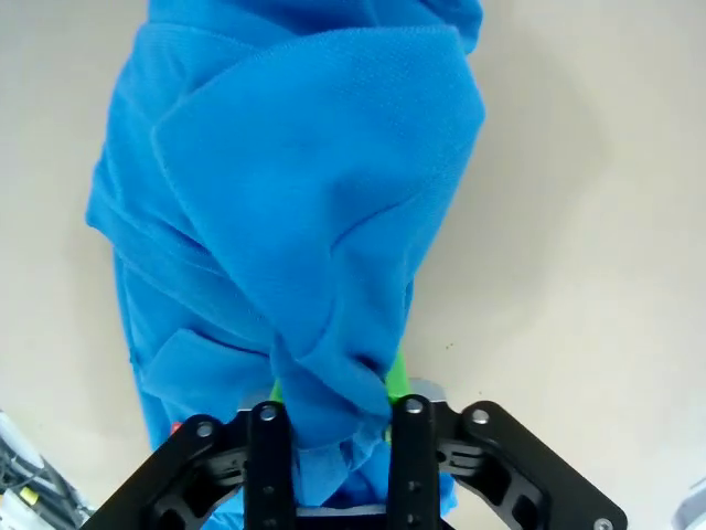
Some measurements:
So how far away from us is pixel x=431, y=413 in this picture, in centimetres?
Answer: 10.1 centimetres.
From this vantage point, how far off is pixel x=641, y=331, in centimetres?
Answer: 16.4 centimetres.
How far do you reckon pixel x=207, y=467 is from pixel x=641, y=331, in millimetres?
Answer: 197 millimetres.
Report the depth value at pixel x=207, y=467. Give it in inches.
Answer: 3.5 inches.
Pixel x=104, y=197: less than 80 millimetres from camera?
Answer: Nope.
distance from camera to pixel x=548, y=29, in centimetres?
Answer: 11.3 centimetres.
